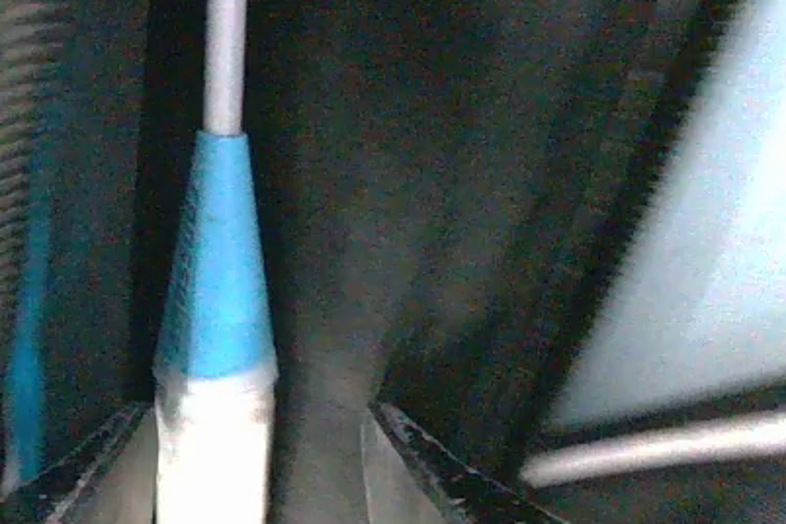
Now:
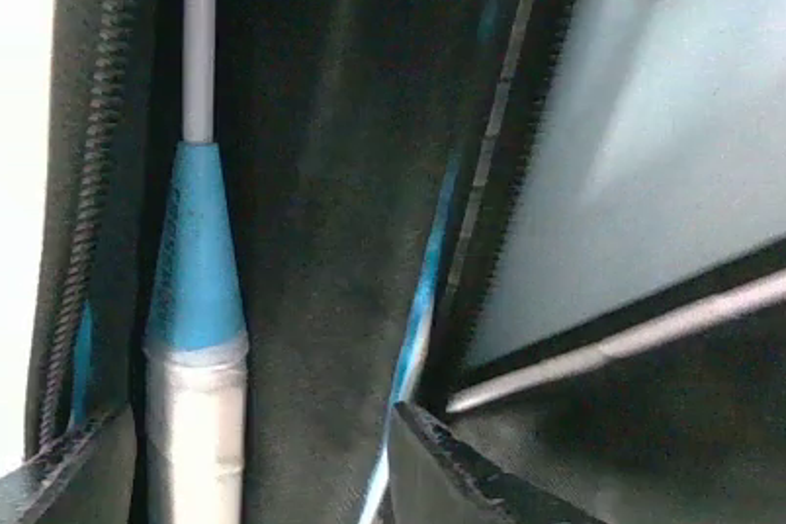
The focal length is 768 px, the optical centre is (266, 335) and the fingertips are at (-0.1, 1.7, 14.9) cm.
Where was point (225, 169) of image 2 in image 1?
[255, 165]
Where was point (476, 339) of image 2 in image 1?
[564, 394]
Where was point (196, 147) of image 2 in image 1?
[220, 139]
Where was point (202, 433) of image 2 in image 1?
[215, 473]
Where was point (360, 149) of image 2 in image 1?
[433, 158]
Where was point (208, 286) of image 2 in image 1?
[230, 303]
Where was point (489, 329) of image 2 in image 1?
[583, 384]
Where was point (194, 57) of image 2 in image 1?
[220, 41]
